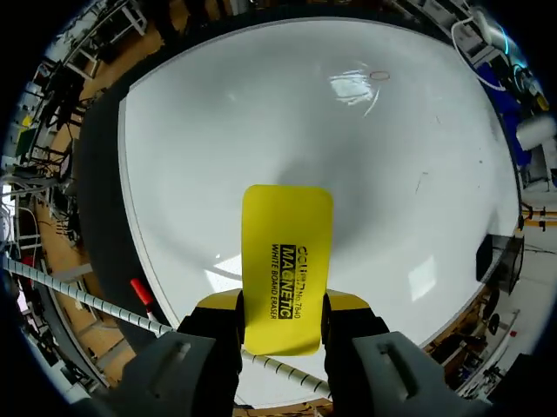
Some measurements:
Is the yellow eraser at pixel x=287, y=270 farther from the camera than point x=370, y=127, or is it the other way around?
Point x=370, y=127.

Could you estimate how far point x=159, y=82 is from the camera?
17.2 centimetres or so.

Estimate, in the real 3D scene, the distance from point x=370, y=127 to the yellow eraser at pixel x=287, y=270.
About 18.1 centimetres apart.

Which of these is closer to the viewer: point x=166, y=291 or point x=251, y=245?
point x=251, y=245

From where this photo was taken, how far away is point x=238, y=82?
I'd estimate 17.3 centimetres.

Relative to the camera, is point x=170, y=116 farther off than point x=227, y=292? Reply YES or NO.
YES.

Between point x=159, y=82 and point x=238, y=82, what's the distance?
13.5 centimetres or so.

